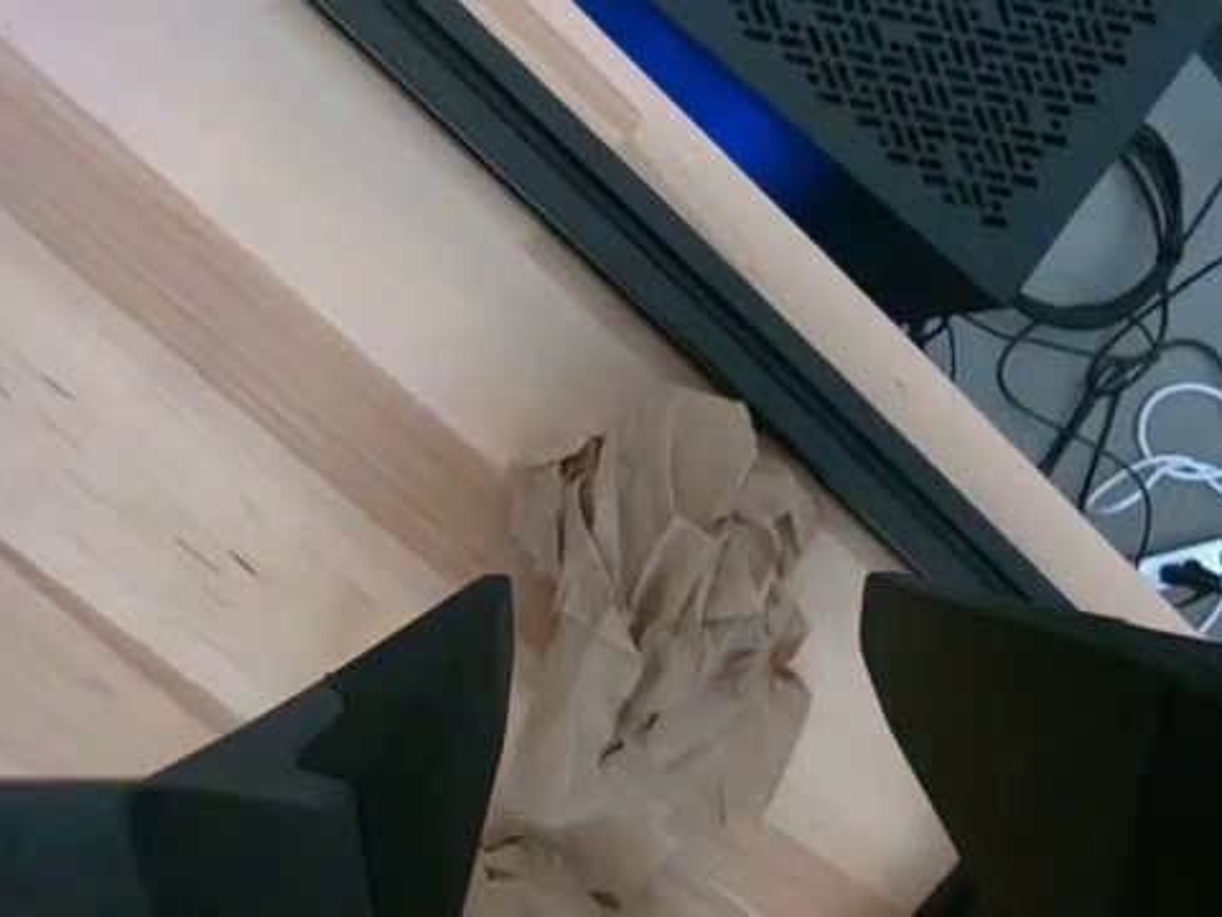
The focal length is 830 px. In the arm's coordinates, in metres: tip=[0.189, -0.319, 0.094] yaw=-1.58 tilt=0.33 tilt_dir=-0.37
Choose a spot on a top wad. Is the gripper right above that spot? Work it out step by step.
Top wad: at (658, 599)
Where the gripper would land: (621, 533)
Offset right in the image ≈ 0.007 m
Offset up in the image ≈ -0.014 m
Image right, in the arm's axes = (cos(yaw), sin(yaw)) = (cos(-1.58), sin(-1.58)) = (-0.009, -1.000)
Image up, in the arm's axes = (-sin(yaw), cos(yaw)) = (1.000, -0.009)
Move = offset right × image right + offset up × image up = 0.007 × (-0.009, -1.000) + (-0.014) × (1.000, -0.009) = (-0.014, -0.007) m
New position = tip + move = (0.189, -0.319) + (-0.014, -0.007) = (0.175, -0.326) m
Distance to move = √((-0.014)² + (-0.007)²) = 0.016 m
Lined up (within 0.02 m)? 0.016 < 0.02, so yes
